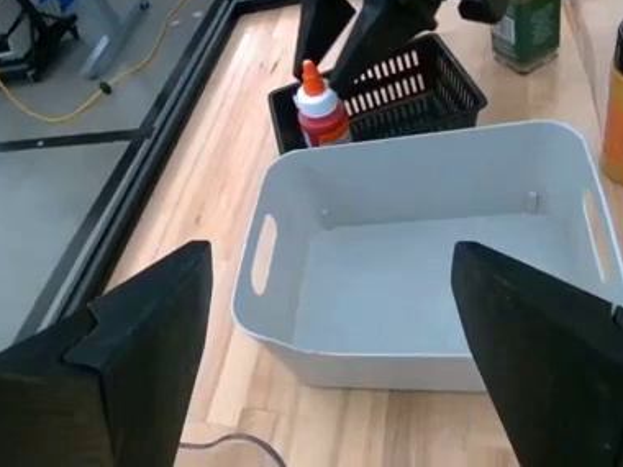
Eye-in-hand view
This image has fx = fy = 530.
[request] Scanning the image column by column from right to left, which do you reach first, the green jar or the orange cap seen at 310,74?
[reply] the green jar
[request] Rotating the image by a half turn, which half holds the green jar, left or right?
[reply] left
